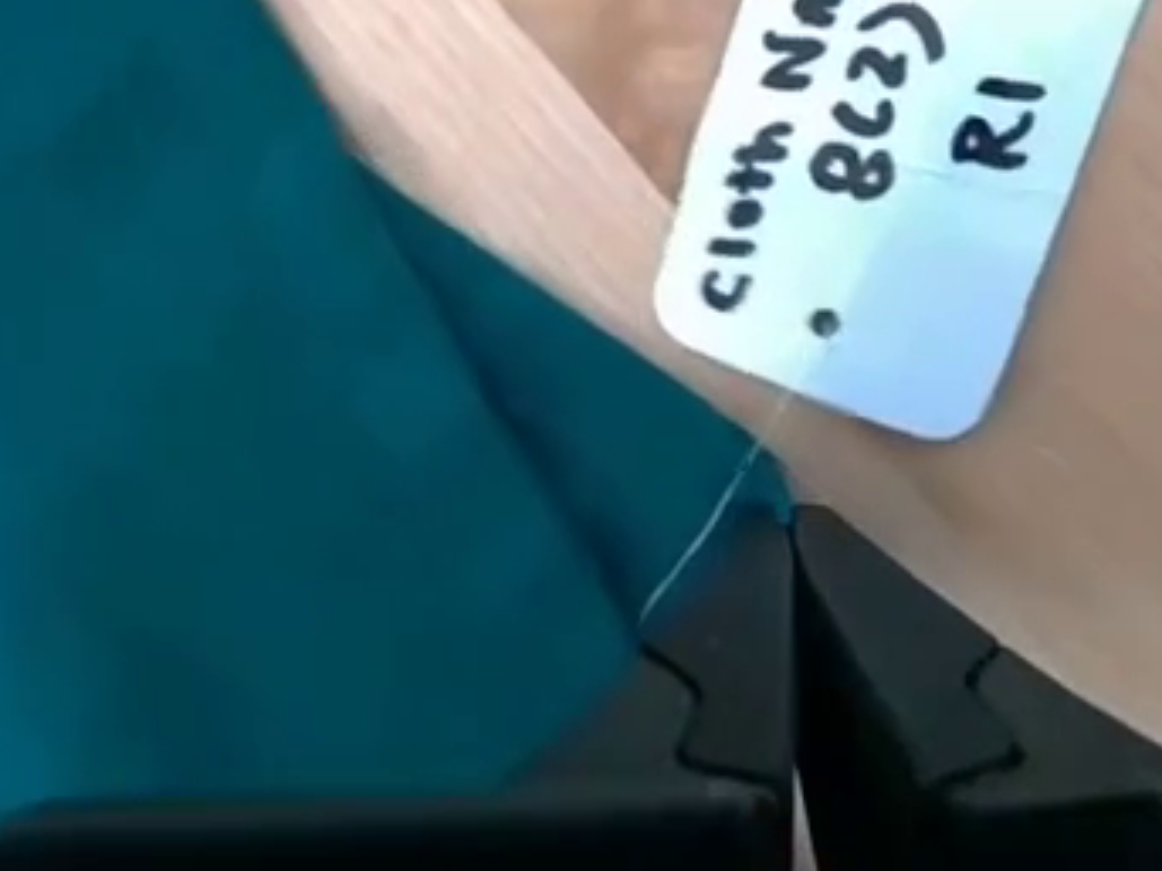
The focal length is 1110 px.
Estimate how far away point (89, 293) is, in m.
0.125
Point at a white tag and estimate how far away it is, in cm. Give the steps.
Pixel: (913, 133)
Edge pixels: (718, 75), (1071, 193)
Size in the image = sqrt((1071 - 718)**2 + (193 - 75)**2) = 372 px
Actual size ~ 3.5 cm
Distance = focal length * actual size / size in the image = 1110 * 3.5 / 372 = 10.4 cm
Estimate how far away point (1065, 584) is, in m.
0.106
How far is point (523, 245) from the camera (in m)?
0.116
